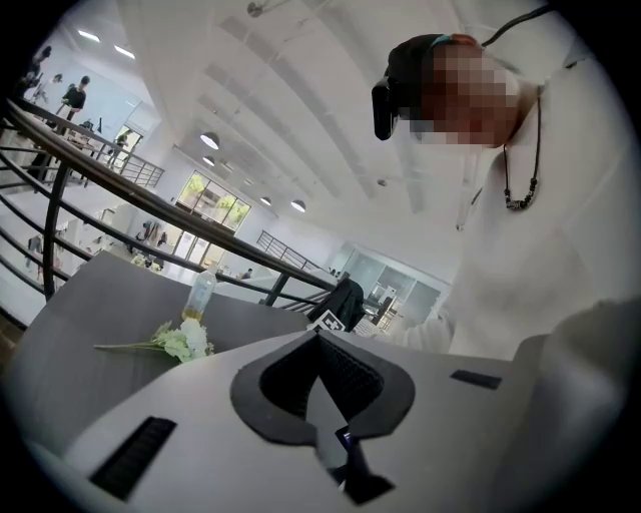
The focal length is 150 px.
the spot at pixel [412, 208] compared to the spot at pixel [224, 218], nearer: the spot at pixel [412, 208]
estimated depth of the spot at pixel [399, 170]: 9.0 feet
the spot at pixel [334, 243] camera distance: 17.2 feet
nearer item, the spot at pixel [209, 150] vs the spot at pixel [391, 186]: the spot at pixel [391, 186]
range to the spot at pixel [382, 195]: 13.1 feet
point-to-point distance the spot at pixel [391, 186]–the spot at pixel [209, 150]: 22.0 feet
